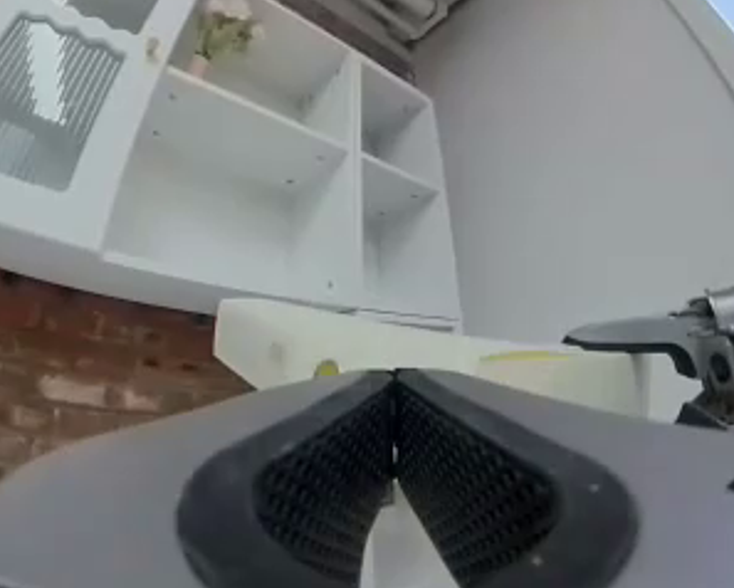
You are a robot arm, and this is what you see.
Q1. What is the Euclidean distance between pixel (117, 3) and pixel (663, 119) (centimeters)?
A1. approx 130.9 cm

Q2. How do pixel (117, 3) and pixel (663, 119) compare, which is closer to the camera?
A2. Pixel (117, 3) is nearer the lens.

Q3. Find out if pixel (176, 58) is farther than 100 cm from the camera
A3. no

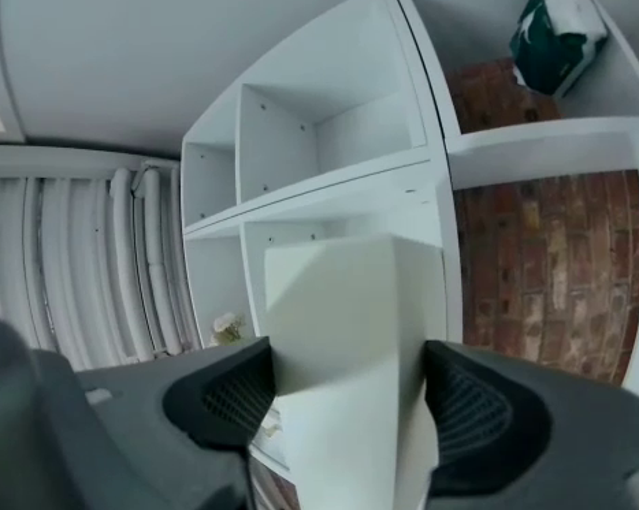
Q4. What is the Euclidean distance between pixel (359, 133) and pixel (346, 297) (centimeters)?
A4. approx 50.7 cm

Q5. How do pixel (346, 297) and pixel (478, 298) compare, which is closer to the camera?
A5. Pixel (346, 297) is nearer the lens.

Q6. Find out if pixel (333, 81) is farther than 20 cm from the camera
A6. yes

